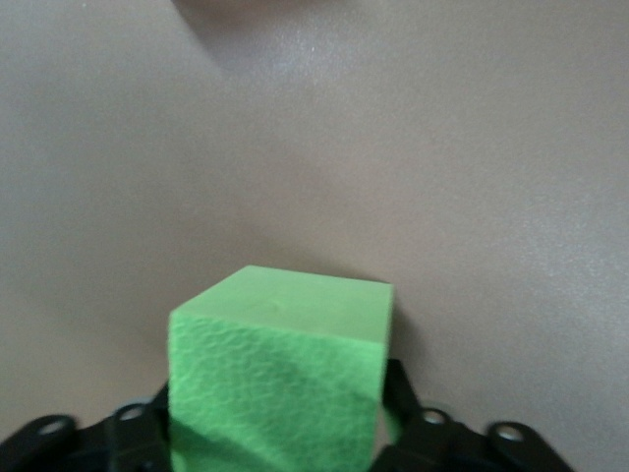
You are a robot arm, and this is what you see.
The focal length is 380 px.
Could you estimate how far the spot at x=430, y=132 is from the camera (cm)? 14
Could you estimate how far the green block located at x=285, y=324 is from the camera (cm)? 10
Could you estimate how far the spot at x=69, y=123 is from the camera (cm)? 17
